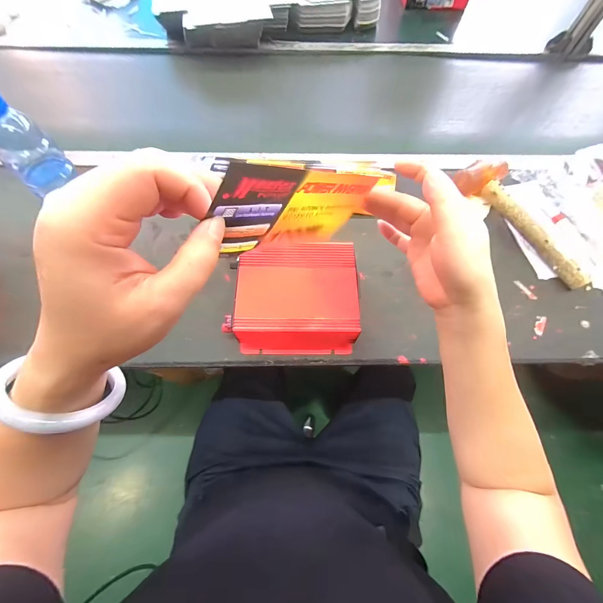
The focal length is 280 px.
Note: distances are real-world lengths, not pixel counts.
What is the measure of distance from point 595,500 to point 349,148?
1.600m

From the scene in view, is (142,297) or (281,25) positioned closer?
(142,297)

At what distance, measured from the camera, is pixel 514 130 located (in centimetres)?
88.7

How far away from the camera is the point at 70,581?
29.64 inches

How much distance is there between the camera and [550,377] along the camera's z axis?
1.117 m

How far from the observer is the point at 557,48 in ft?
2.417

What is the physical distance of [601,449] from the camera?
1.024 metres

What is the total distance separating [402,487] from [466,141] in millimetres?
1092

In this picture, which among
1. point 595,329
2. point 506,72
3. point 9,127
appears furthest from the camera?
point 506,72

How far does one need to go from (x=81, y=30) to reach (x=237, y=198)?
3.651ft

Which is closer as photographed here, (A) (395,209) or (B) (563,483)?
(A) (395,209)

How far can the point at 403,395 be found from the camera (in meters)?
0.733

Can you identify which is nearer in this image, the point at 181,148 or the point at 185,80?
the point at 185,80

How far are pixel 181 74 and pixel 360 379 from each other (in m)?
1.002

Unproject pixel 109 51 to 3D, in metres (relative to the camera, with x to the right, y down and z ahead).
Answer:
(-0.507, -0.659, 0.749)

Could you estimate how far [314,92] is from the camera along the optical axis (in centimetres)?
96.5

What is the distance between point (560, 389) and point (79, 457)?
4.838 feet

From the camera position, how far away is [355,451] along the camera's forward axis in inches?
20.32

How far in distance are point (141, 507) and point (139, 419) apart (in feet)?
0.878

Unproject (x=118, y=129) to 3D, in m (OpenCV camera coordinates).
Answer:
(-0.582, -0.549, 0.904)

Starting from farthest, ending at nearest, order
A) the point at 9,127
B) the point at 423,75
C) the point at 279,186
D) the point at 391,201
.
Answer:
the point at 423,75
the point at 9,127
the point at 391,201
the point at 279,186

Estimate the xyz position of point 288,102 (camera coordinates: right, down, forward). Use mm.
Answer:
(-45, -680, 972)

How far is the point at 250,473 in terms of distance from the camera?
444 millimetres
